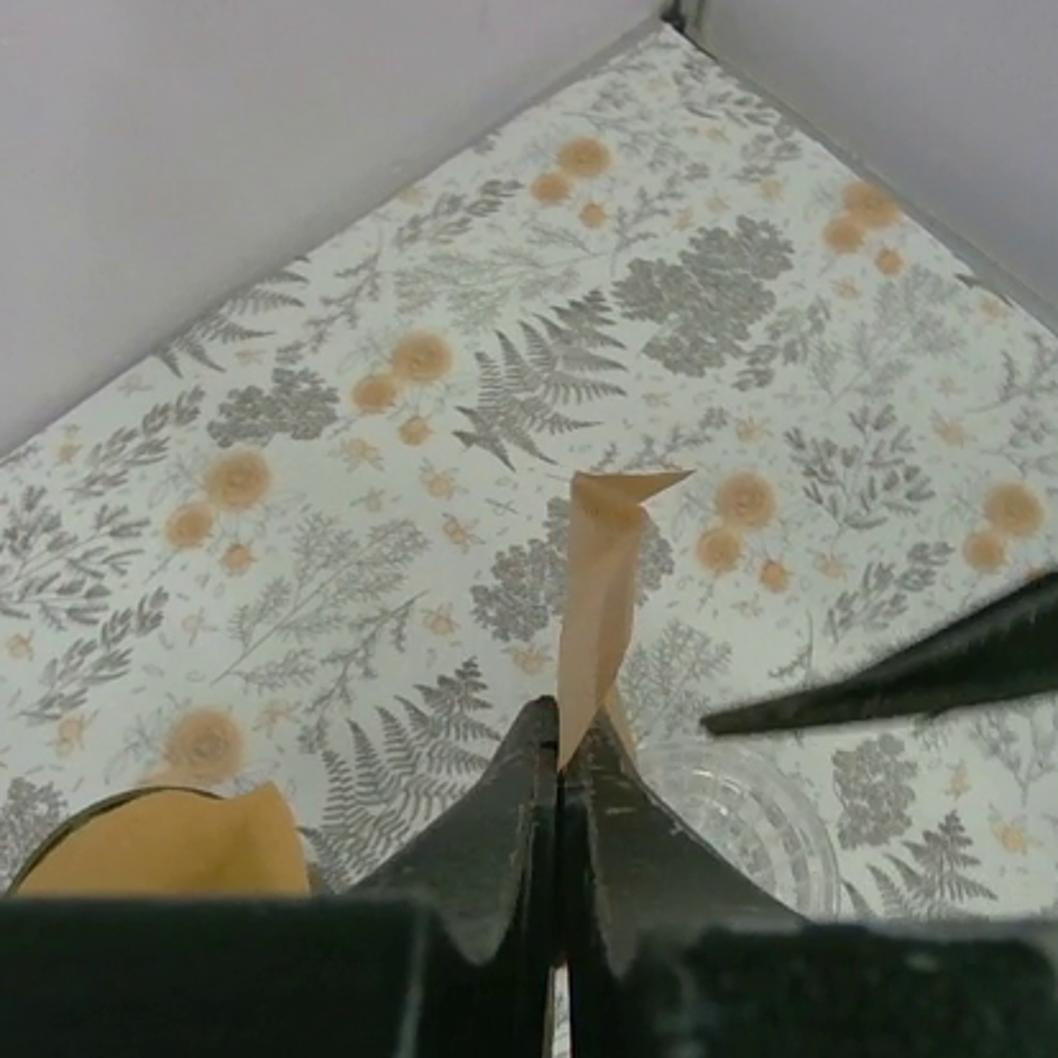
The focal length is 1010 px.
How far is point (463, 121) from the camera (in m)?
0.739
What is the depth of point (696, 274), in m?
0.721
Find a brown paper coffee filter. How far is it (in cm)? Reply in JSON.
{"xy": [164, 842], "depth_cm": 33.2}
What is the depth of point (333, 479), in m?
0.642
